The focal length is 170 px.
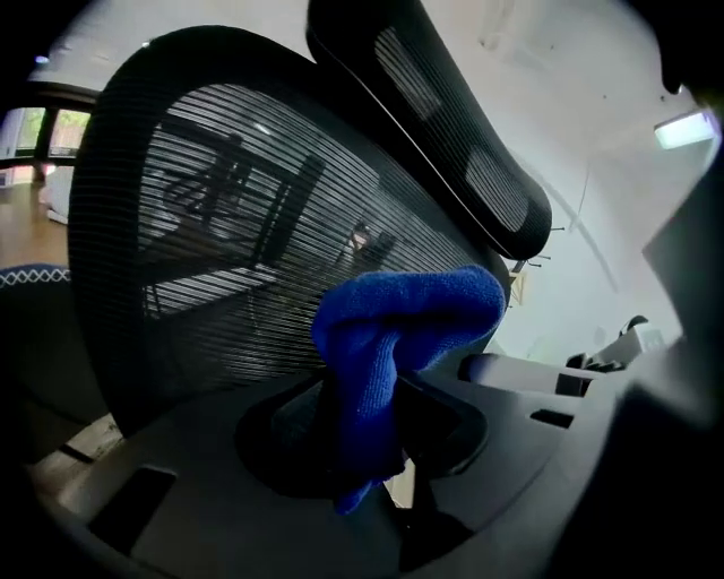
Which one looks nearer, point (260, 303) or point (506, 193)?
point (260, 303)

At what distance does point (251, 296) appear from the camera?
10.1cm

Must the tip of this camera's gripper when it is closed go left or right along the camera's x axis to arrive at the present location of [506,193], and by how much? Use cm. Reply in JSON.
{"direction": "right", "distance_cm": 18.1}

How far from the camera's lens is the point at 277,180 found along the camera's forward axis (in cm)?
8.7

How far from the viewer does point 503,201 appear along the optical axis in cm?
16.8

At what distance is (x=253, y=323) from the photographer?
106mm

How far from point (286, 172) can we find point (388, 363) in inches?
4.84

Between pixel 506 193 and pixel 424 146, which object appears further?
pixel 506 193

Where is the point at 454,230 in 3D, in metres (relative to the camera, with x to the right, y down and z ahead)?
(0.102, -0.062, 0.168)

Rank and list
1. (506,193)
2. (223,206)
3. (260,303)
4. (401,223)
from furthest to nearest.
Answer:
1. (506,193)
2. (401,223)
3. (260,303)
4. (223,206)

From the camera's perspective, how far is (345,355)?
8.4cm

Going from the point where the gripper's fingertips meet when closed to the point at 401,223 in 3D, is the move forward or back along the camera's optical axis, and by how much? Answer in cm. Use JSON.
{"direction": "forward", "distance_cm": 2.7}

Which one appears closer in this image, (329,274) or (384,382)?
(384,382)

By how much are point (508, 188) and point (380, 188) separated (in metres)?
0.191

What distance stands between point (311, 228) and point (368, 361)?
87 mm

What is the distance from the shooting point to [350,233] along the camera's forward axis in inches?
4.75

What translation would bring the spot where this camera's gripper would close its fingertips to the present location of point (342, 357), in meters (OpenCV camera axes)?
(-0.018, -0.016, -0.025)

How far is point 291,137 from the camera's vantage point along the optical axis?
8.0 cm

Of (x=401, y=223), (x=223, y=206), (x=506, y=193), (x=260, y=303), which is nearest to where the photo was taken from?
(x=223, y=206)

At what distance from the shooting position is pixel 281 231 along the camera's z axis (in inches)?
3.87

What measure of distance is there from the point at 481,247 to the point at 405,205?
0.145 meters

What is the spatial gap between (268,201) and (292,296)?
64 millimetres

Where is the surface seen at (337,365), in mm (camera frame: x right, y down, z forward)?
(-12, 42, 85)

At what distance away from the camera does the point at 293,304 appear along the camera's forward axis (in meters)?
0.116

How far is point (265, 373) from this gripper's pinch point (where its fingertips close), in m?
0.088

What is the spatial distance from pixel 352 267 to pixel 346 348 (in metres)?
0.065

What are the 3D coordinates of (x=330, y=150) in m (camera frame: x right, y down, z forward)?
(-0.019, -0.089, 0.093)
